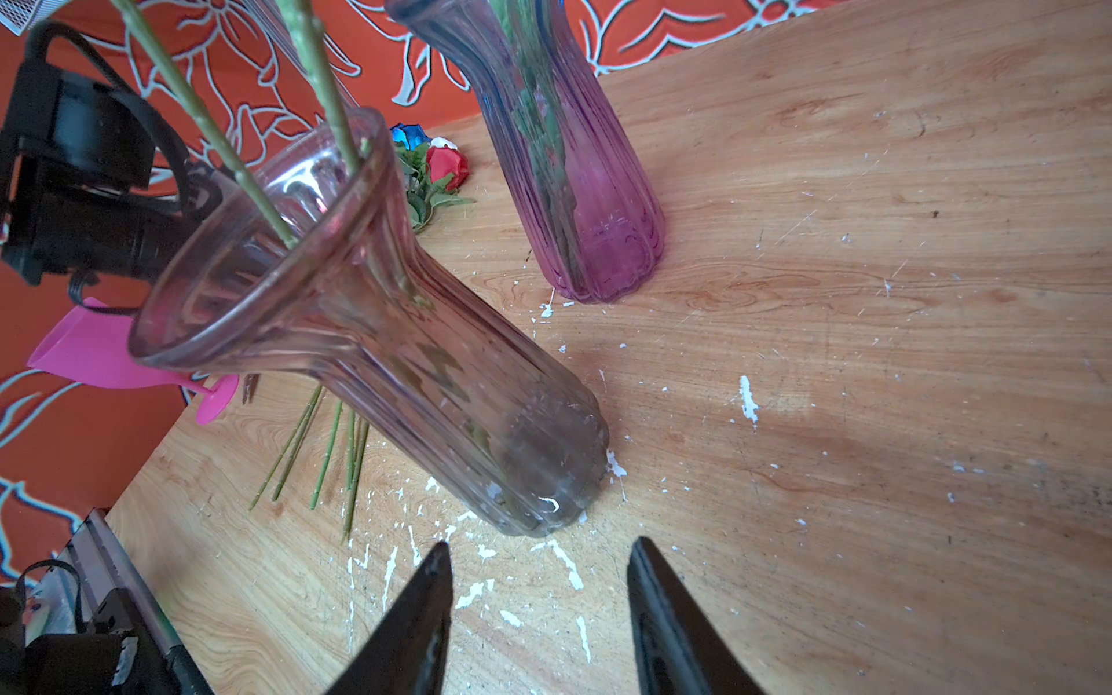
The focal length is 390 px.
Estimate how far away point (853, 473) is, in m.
0.199
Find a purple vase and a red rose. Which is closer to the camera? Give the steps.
Purple vase: at (588, 208), depth ~ 27.0 cm
Red rose: at (446, 160), depth ~ 54.4 cm
Comparison: 27.0 < 54.4
Closer to the camera: purple vase
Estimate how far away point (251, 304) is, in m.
0.092
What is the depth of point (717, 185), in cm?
34.1
